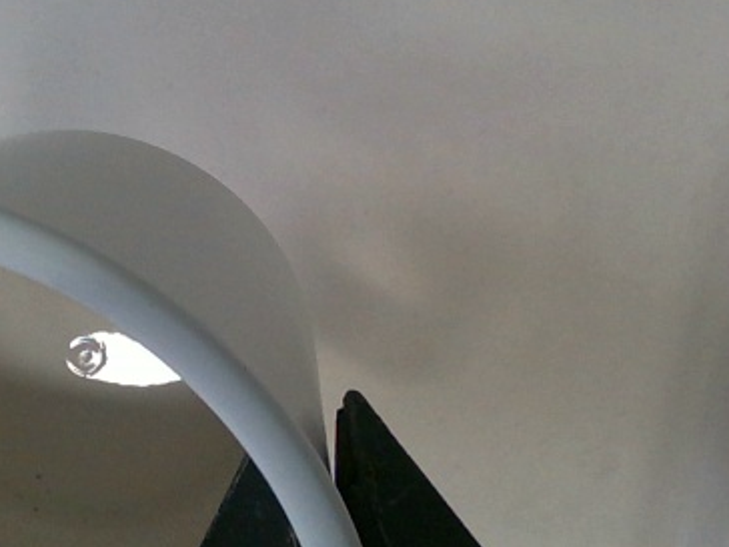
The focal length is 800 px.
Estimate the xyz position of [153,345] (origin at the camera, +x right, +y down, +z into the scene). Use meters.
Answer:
(-0.017, 0.006, 0.064)

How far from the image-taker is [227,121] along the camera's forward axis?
0.202 metres

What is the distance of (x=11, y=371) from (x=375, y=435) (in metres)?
0.097

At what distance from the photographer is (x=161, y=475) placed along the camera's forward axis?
163mm

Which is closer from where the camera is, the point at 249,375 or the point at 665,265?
the point at 249,375

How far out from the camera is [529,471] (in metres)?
0.209

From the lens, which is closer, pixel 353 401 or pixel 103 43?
pixel 353 401

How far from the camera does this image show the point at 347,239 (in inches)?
8.06

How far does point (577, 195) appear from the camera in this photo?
208 millimetres

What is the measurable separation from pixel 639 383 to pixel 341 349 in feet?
0.244

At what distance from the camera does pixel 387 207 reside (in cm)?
20.5

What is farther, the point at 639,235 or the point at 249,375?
the point at 639,235

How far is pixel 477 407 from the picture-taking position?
208 mm

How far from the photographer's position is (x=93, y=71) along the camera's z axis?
0.656 feet

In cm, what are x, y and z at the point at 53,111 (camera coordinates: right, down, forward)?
(-8.2, -4.3, 19.9)

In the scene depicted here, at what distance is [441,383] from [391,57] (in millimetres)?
84

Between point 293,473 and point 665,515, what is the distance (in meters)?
0.165

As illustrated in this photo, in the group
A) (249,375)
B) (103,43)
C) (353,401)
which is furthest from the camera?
(103,43)

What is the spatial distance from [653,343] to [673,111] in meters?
0.058

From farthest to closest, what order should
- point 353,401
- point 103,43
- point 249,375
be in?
1. point 103,43
2. point 353,401
3. point 249,375

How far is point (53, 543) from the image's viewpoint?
0.152m

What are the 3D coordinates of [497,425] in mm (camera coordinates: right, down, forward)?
(33, 38, 208)
